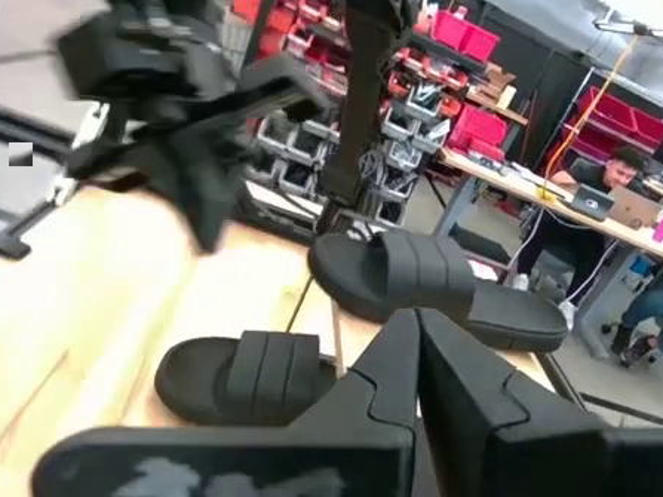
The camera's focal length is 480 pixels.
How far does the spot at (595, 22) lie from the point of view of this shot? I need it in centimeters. 435.4 centimeters
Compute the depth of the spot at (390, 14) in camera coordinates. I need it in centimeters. 53.7 centimeters
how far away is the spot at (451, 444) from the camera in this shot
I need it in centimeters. 7.4 centimeters
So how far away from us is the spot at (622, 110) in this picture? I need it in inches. 158.6 inches
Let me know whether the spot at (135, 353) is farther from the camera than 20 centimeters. yes
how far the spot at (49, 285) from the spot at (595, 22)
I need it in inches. 207.1 inches
